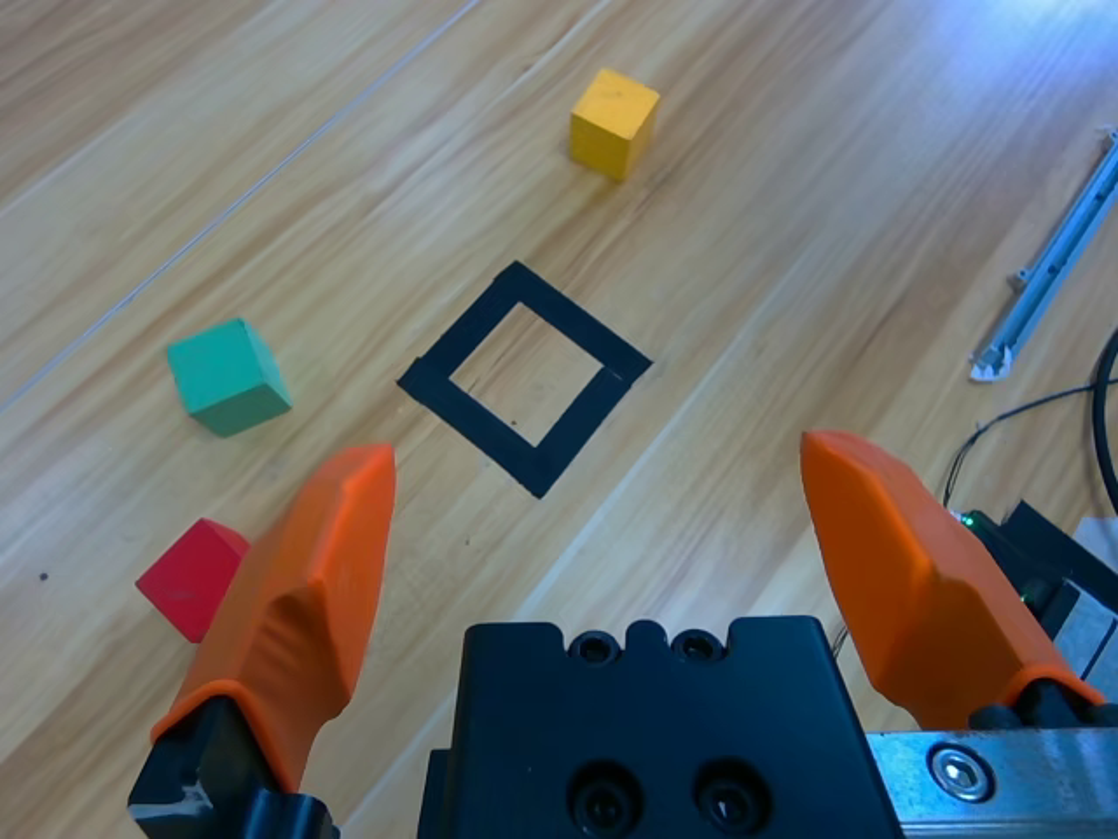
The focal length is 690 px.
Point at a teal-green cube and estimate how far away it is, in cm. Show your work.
Pixel: (229, 374)
Opposite edges: (207, 328), (247, 427)
Size in pixels = √((247 - 207)² + (427 - 328)²) = 107 px
Actual size ≈ 5.4 cm
Distance from the camera = focal length × actual size / size in pixels = 690 × 5.4 / 107 = 34.8 cm
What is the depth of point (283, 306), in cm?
39.3
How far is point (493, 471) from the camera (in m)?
0.367
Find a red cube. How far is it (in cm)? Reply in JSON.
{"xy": [189, 579], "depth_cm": 30.6}
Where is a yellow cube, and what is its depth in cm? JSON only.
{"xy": [612, 119], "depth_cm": 39.4}
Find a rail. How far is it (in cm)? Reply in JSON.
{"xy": [1052, 263], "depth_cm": 41.3}
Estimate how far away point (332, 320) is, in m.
0.391
